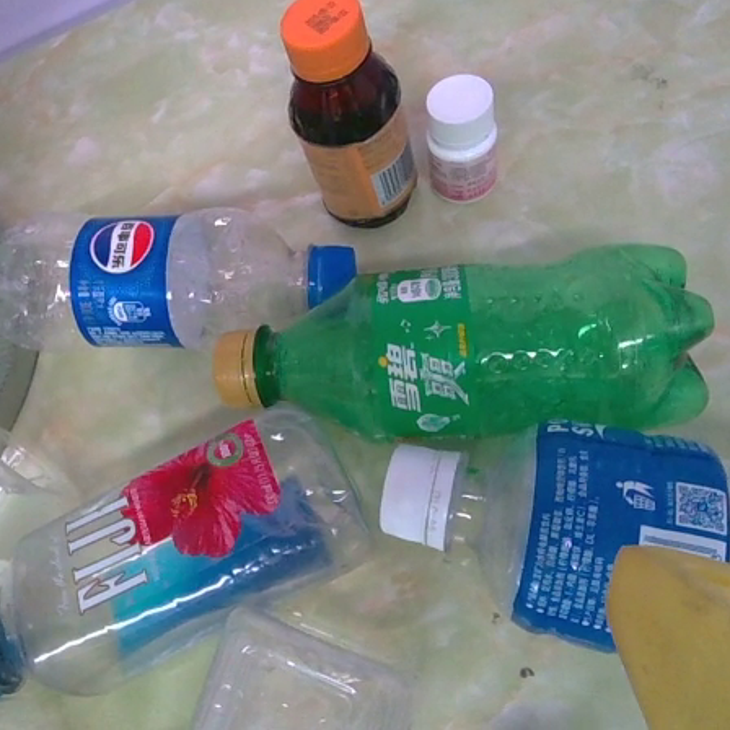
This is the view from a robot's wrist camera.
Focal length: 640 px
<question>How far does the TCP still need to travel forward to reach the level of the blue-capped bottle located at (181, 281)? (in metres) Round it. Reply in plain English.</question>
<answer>I'd say 0.16 m.</answer>
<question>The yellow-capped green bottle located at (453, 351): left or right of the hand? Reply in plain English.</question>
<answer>My answer: right.</answer>
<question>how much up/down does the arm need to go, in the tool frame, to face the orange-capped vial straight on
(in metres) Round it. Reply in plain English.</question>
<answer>The orange-capped vial is 0.05 m up.</answer>
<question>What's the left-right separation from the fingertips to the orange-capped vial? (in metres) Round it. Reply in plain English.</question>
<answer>0.02 m right to line up with the orange-capped vial.</answer>
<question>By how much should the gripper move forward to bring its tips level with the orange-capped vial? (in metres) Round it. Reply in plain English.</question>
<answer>0.17 m ahead.</answer>
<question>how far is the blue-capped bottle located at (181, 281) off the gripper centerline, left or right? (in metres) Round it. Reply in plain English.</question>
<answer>Roughly 0.04 m left for the blue-capped bottle located at (181, 281).</answer>
